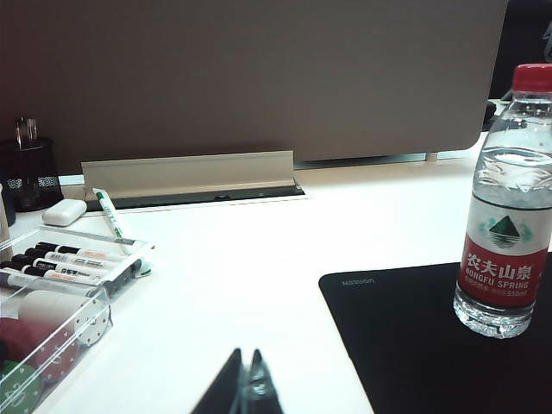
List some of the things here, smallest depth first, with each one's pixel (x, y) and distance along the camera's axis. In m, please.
polka dot tape roll: [20, 393], 0.262 m
polka dot tape roll: [53, 354], 0.295 m
clear plastic water bottle: [509, 226], 0.300 m
clear plastic organizer: [47, 327], 0.313 m
polka dot tape roll: [88, 318], 0.332 m
black mouse pad: [404, 338], 0.341 m
whiteboard marker: [9, 278], 0.400 m
whiteboard marker: [75, 270], 0.424 m
whiteboard marker: [28, 269], 0.429 m
whiteboard marker: [145, 269], 0.446 m
whiteboard marker: [103, 255], 0.446 m
whiteboard marker: [35, 253], 0.458 m
clear plastic organizer: [46, 252], 0.460 m
black mesh pen holder: [31, 172], 0.606 m
gray desk divider panel: [102, 79], 0.643 m
gray desk divider panel: [222, 173], 0.708 m

